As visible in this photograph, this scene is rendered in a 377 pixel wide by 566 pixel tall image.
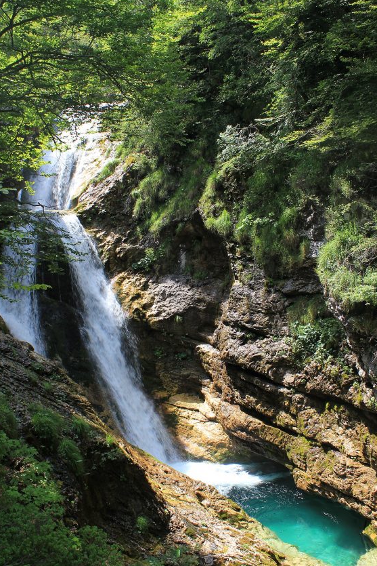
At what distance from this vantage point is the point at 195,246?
12713 millimetres

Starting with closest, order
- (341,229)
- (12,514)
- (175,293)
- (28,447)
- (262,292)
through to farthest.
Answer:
(12,514) → (28,447) → (341,229) → (262,292) → (175,293)

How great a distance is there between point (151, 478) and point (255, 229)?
632 cm

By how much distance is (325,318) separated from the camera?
931cm

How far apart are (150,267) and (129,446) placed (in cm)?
617

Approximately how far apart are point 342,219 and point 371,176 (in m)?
1.00

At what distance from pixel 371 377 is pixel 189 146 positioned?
360 inches

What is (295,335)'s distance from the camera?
9631mm

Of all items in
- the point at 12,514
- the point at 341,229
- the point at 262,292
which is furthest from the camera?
the point at 262,292

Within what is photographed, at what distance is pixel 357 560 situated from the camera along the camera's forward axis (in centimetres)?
805

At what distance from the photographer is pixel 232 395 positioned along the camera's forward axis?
11282 millimetres

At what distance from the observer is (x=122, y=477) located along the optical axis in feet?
21.2

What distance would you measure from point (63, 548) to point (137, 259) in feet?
34.3

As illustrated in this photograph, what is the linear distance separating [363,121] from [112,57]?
15.0 feet

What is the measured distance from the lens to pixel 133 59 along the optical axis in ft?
20.7

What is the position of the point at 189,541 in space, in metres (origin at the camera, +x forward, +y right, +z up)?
(6.38, 0.01, -4.06)

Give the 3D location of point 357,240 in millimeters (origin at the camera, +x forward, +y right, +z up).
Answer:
(8197, 3361, 833)

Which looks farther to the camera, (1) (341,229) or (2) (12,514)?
(1) (341,229)

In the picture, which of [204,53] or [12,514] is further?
[204,53]

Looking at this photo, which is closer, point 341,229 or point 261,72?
point 341,229

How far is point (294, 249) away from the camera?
9795 millimetres

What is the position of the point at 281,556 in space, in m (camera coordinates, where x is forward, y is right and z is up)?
(7.49, 1.71, -5.01)

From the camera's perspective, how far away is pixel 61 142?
260 inches
